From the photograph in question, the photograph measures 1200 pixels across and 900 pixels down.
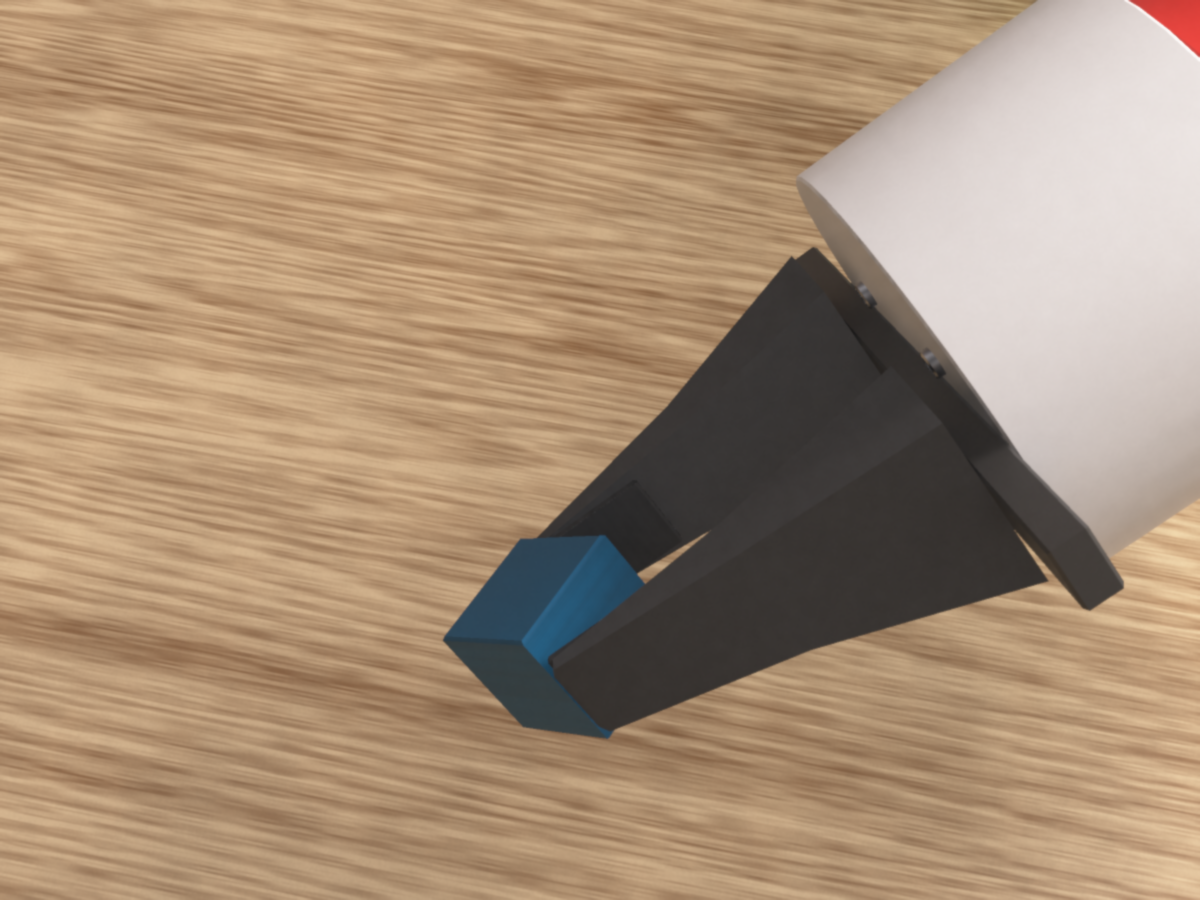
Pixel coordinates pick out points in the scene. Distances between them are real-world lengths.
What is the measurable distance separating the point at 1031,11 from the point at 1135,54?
0.026 metres

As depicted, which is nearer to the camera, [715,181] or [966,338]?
[966,338]

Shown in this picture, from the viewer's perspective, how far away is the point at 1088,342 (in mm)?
197

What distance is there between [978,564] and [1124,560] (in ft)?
0.969

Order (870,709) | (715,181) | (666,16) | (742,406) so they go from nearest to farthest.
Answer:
(742,406), (870,709), (715,181), (666,16)

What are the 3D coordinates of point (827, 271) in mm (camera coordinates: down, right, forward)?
(-34, 43, 280)

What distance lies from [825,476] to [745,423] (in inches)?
1.96

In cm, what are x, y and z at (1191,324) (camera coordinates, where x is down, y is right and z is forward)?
(-1.7, 7.9, 19.7)

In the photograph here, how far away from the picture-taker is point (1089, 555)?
0.179 m

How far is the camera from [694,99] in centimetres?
57.7

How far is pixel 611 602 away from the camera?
0.787 feet

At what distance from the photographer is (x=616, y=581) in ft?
0.790

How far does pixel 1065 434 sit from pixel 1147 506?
0.073 ft

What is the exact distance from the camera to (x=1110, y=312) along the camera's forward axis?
0.645ft

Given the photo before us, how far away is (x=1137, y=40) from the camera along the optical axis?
0.661 feet

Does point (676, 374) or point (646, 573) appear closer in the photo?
point (646, 573)

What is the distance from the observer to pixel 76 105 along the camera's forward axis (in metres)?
0.564
